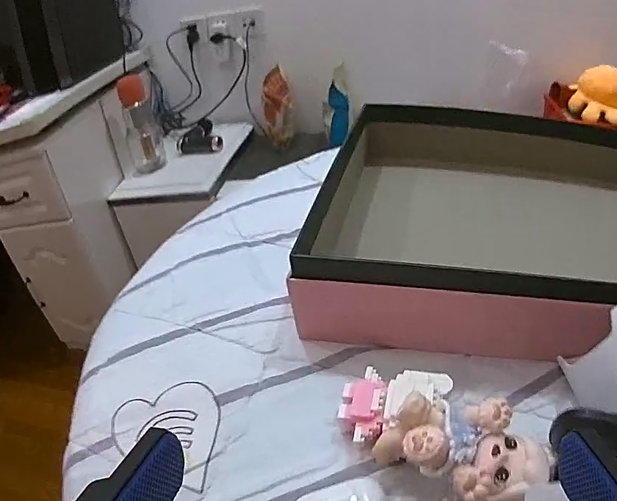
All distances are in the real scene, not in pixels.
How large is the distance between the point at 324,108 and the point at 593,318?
1.03 m

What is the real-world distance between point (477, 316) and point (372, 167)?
8.97 inches

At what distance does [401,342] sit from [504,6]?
3.607ft

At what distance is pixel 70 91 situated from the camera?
0.93 m

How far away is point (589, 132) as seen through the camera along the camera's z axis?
0.35m

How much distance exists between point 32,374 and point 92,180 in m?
0.69

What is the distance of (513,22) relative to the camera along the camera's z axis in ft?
3.26

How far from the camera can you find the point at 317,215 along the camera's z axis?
0.28m

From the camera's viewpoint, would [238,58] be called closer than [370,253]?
No

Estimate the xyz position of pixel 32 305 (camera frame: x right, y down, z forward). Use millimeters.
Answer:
(-1064, 175, 1495)

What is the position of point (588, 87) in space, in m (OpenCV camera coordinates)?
(0.673, -0.427, 0.916)

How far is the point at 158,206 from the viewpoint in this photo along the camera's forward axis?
1080 millimetres

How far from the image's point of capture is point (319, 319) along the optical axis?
9.97 inches

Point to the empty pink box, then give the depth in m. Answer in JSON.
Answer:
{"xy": [516, 317], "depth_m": 0.216}

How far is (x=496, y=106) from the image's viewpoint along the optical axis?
3.520 ft

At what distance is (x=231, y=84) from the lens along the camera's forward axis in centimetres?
125.4

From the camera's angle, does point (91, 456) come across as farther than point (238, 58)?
No

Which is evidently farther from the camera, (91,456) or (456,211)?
(456,211)
